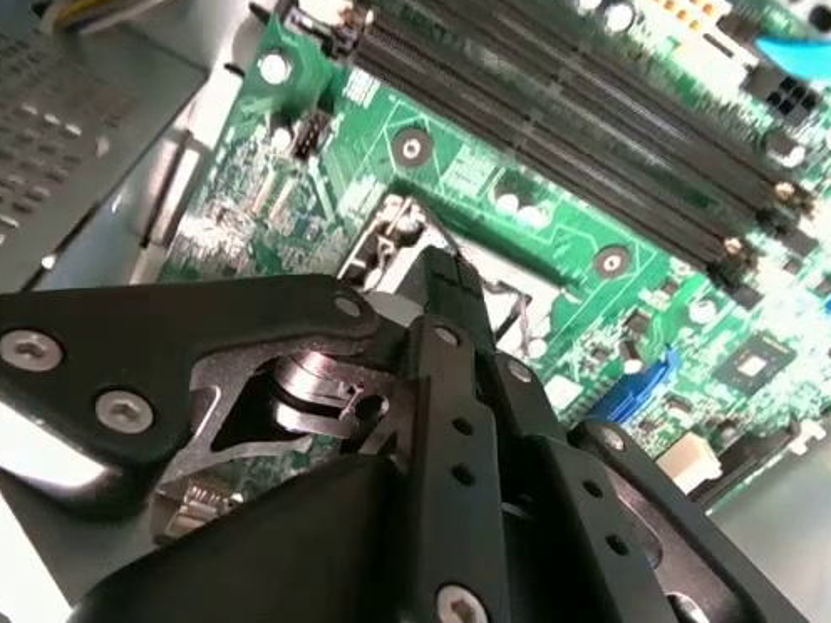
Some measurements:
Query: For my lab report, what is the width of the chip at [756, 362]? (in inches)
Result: about 1 inch
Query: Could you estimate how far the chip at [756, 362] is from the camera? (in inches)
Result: about 9 inches
